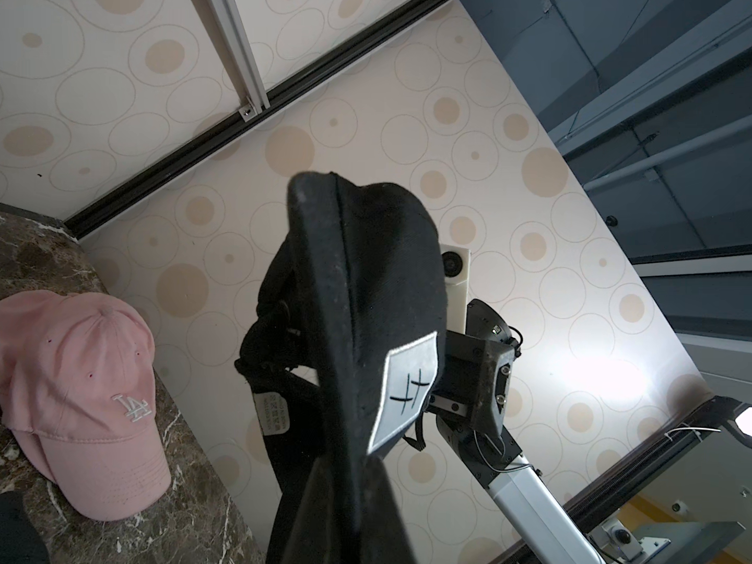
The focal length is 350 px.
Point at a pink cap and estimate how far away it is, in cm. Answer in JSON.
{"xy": [60, 353], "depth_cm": 36.3}
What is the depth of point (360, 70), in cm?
76.9
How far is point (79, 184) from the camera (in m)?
0.632
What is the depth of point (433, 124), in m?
0.766
